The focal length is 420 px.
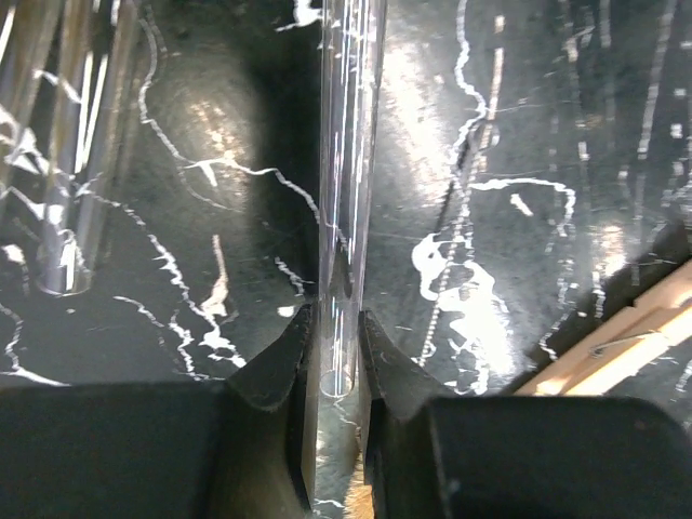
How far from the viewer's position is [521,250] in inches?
6.00

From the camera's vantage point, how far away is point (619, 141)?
133 millimetres

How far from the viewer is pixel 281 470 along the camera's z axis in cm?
6.4

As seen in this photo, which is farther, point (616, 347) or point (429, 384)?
point (616, 347)

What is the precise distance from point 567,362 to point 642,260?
0.172ft

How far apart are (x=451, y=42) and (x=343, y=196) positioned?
0.053 m

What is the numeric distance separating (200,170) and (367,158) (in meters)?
0.050

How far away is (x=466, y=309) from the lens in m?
0.165

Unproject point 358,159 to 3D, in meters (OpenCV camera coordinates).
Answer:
(0.003, -0.032, 0.128)

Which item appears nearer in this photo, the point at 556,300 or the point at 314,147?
the point at 314,147

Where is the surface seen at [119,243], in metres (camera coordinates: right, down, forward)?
(-0.074, -0.006, 0.137)

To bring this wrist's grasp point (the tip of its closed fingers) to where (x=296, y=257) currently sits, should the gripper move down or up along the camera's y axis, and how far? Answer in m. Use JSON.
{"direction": "up", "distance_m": 0.021}

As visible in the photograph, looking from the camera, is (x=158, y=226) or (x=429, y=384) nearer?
(x=429, y=384)

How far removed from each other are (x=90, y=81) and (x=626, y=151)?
0.528 feet

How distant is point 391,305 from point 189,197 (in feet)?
0.266

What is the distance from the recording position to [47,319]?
0.150 m

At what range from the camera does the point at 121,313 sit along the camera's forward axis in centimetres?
15.1

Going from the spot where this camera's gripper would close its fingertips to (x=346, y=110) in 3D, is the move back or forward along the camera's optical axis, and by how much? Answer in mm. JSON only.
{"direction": "back", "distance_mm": 29}

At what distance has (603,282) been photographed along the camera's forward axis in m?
0.164

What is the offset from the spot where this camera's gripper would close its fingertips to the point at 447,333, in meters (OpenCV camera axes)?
(0.042, 0.009, 0.022)

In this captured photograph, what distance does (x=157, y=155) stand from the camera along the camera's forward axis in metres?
0.123

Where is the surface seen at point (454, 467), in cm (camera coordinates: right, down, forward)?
(1.1, 2.1, 4.3)

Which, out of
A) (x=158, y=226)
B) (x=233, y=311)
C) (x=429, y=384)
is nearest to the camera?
(x=429, y=384)

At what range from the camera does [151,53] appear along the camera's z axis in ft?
0.355

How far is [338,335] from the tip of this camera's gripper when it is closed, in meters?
0.014

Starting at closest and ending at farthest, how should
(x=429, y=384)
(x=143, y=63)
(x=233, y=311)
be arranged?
(x=429, y=384)
(x=143, y=63)
(x=233, y=311)

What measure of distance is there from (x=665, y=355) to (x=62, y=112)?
251 mm
